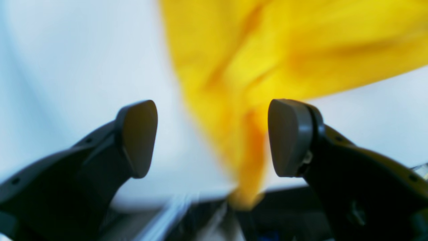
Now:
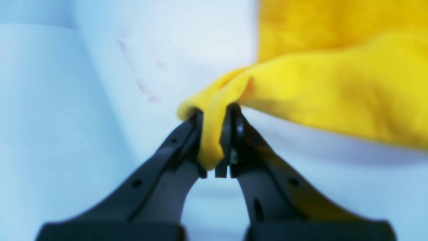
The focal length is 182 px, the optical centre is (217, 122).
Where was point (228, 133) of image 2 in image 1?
moved
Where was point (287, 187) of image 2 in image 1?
on the gripper
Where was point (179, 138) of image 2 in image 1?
on the gripper
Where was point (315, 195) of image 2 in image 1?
on the gripper
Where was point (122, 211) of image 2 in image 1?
on the gripper
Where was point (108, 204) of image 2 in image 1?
on the gripper
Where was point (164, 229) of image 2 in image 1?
on the gripper
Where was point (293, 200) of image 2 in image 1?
on the gripper
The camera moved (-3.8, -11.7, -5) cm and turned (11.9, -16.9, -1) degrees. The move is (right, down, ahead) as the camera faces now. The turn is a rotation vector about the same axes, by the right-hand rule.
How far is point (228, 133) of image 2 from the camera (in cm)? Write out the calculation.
Same point in image 1: it moved, so can't triangulate
Depth ≈ 9.2 cm
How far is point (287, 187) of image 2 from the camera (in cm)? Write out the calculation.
Same point in image 1: it moves with the camera, so can't triangulate
Depth ≈ 6.0 cm
